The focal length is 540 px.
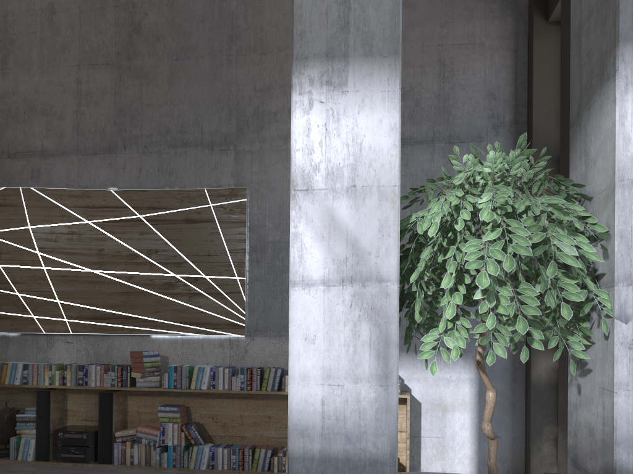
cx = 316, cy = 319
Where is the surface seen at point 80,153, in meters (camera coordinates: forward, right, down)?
(5.79, -2.53, -1.77)

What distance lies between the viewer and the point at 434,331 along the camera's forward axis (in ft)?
6.64

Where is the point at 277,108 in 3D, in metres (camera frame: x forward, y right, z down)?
(5.51, -0.39, -2.14)

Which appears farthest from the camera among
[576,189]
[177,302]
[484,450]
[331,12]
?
[177,302]

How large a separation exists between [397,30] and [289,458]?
1.63m

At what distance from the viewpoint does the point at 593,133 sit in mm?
2085

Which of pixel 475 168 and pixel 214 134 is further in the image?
pixel 214 134

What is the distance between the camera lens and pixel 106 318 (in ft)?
18.5

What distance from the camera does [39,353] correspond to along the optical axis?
230 inches

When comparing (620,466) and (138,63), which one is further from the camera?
(138,63)

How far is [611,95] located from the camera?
1.92 meters

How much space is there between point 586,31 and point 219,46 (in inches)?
171

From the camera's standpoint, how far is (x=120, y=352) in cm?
571

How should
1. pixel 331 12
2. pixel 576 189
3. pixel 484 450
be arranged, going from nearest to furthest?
pixel 331 12 → pixel 576 189 → pixel 484 450

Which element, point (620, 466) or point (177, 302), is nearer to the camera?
point (620, 466)

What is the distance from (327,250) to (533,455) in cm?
387

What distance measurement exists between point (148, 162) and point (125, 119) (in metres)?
0.53

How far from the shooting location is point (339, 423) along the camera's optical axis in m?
1.99

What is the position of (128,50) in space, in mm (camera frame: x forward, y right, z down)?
(5728, -1989, -2839)

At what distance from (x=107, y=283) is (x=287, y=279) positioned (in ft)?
6.21

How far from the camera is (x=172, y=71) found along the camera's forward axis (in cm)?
566

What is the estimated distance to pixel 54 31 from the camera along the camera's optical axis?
584 centimetres

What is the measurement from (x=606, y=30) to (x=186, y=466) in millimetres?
4772
